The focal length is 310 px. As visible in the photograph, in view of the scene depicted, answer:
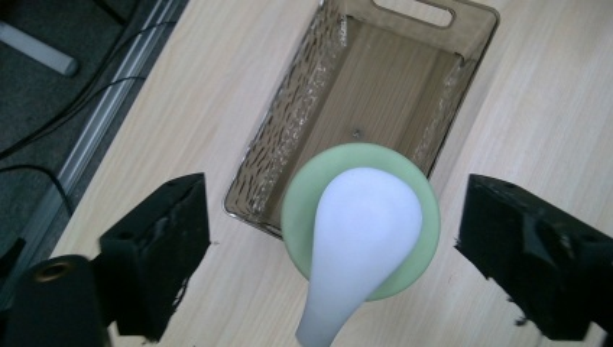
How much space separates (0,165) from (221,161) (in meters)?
1.244

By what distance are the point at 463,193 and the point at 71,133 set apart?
1.261 meters

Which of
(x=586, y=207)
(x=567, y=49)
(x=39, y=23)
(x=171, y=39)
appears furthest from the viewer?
(x=39, y=23)

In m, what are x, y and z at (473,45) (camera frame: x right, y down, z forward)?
(0.167, -0.129, 0.312)

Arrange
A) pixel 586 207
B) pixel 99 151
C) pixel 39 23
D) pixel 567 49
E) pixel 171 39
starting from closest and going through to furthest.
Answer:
pixel 586 207
pixel 567 49
pixel 171 39
pixel 99 151
pixel 39 23

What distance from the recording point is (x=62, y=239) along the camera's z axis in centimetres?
38.3

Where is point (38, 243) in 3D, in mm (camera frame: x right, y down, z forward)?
(-906, 236, 1051)

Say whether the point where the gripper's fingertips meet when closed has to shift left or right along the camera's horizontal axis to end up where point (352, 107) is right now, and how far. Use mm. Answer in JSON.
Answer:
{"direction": "right", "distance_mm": 41}

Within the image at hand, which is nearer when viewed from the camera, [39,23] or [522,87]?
[522,87]

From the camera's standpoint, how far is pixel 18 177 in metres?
1.100

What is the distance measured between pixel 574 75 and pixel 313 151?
286 mm

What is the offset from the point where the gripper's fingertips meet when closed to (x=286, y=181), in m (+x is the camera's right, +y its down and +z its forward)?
(-0.032, 0.001, 0.240)

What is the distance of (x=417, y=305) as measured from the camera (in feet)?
1.046

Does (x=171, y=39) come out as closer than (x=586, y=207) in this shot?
No

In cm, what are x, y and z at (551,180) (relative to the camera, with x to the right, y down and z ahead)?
(24.9, 0.6, 31.6)

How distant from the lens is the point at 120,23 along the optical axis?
110.7 centimetres

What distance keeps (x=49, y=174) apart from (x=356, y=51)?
3.935 ft

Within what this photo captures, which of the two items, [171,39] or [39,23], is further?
[39,23]

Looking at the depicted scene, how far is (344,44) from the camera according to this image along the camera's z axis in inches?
14.22

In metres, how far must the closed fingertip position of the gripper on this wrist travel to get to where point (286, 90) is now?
0.208

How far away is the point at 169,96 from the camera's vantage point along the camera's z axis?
1.267ft

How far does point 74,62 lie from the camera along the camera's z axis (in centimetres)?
109.2

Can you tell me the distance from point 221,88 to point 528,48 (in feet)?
1.134

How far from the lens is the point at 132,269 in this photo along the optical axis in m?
0.062

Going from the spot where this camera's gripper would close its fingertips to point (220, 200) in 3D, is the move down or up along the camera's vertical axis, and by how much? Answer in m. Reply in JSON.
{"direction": "down", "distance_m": 0.023}

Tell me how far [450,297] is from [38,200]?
4.330 ft

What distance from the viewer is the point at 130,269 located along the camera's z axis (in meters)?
0.062
